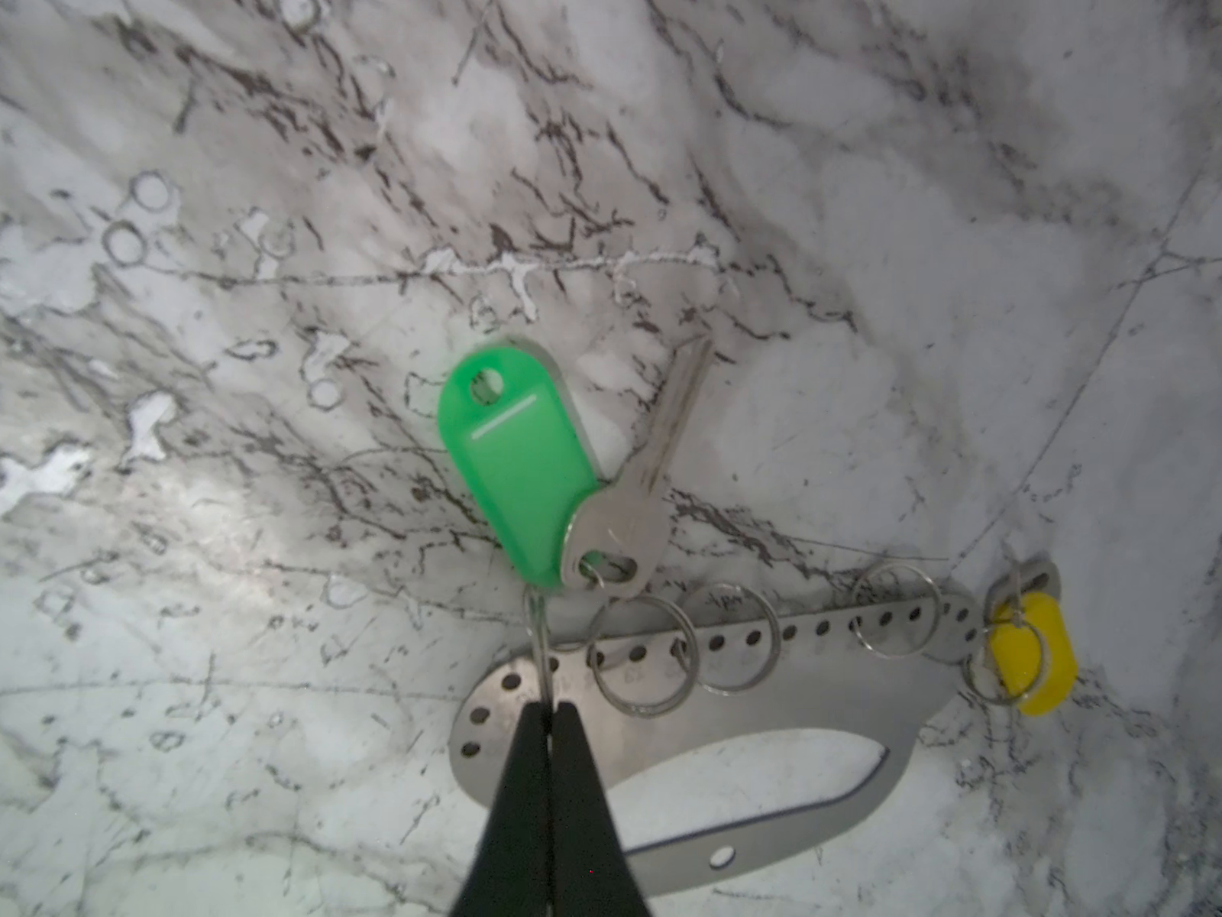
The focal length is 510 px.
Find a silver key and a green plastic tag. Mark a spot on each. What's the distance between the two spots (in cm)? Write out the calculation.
Silver key: pixel (619, 526), depth ≈ 10.7 cm
Green plastic tag: pixel (507, 431), depth ≈ 9.4 cm
Gap across the image ≈ 2.9 cm
Depth gap = 10.7 − 9.4 = 1.3 cm
Straight-line distance = √(gap across the image² + depth gap²) = √(2.9² + 1.3²) = 3.2 cm
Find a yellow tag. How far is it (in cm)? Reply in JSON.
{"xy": [1016, 647], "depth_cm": 15.2}
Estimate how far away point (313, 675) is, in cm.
10.0
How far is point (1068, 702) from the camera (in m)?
0.174
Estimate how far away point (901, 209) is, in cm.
10.7
